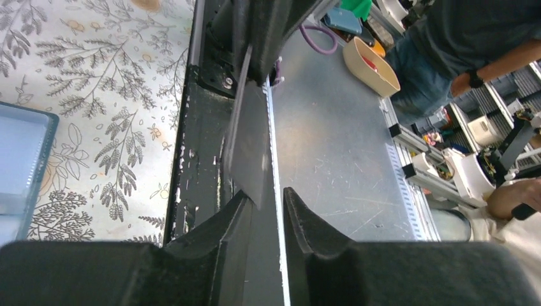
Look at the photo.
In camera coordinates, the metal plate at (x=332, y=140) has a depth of forty-eight centimetres.
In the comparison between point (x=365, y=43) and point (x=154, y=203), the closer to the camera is point (x=154, y=203).
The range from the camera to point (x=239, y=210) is eleven centimetres.
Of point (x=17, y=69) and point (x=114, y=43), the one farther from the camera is point (x=114, y=43).
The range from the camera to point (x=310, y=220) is nine centimetres.
